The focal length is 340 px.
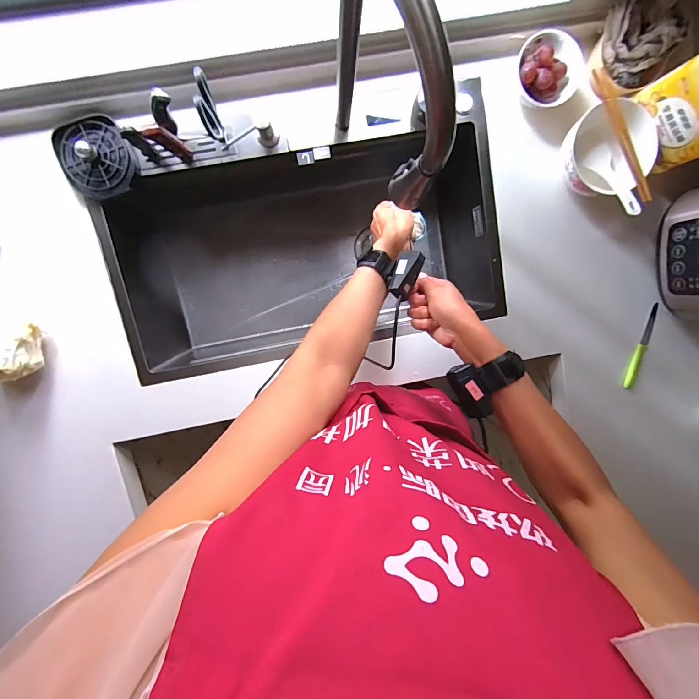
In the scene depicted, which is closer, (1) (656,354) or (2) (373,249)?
(2) (373,249)

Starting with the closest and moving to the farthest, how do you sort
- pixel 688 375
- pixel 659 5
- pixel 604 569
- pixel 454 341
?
pixel 604 569 < pixel 454 341 < pixel 659 5 < pixel 688 375

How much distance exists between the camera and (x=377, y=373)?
0.673 m

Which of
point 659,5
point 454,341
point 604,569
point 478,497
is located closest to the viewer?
point 478,497

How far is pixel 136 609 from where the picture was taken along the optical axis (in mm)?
158

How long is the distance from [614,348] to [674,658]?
74.2cm

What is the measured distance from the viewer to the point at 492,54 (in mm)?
601

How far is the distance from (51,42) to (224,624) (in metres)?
0.961

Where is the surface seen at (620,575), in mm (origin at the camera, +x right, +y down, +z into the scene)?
(222, 185, 282)

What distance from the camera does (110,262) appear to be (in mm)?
642

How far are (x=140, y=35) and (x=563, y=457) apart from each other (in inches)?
41.39

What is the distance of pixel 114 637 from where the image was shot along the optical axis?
0.148 m

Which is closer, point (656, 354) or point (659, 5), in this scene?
point (659, 5)

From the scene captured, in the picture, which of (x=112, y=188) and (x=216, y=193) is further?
(x=216, y=193)

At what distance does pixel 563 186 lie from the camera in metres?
0.669

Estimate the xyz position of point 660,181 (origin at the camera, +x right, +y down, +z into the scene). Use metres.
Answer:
(0.605, -0.327, 0.667)

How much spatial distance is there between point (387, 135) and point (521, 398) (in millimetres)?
538

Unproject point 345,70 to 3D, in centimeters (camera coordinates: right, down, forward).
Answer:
(-0.5, -38.1, 46.9)

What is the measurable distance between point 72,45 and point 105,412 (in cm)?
70.1

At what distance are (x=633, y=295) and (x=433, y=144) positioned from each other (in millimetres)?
646

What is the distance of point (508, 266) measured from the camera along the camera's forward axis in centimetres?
74.2

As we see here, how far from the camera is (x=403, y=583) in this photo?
170 millimetres

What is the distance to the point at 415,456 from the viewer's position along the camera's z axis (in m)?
0.308
